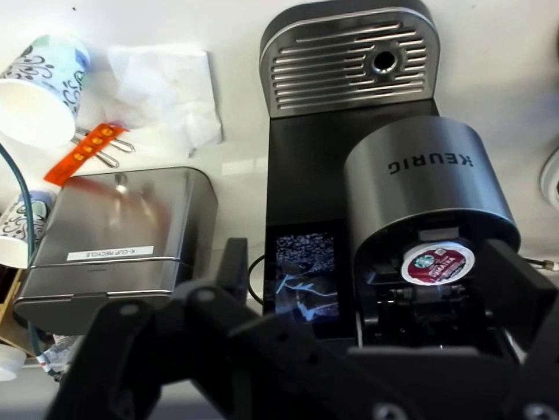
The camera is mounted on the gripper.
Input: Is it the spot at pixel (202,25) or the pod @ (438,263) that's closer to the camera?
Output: pod @ (438,263)
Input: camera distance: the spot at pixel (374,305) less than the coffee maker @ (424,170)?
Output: nope
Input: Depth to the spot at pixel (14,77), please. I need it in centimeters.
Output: 41.4
